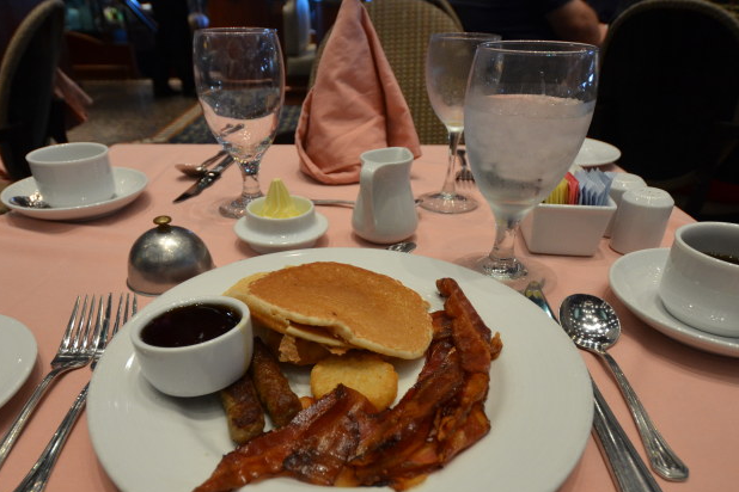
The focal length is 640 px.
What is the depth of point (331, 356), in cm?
41.6
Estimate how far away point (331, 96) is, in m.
0.78
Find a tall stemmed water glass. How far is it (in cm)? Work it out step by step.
Location: (524, 134)
Edges: (495, 277), (542, 41)
Size in the image = √((542 - 495)² + (277 - 41)²) = 241 px
Real size ≈ 17.6 cm
Distance from the camera = focal length · real size / size in the image = 640 · 17.6 / 241 = 46.7 cm
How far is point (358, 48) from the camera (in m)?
0.77
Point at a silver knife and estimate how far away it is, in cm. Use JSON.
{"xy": [621, 453], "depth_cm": 35.8}
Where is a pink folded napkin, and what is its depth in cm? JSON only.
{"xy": [353, 102], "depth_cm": 78.2}
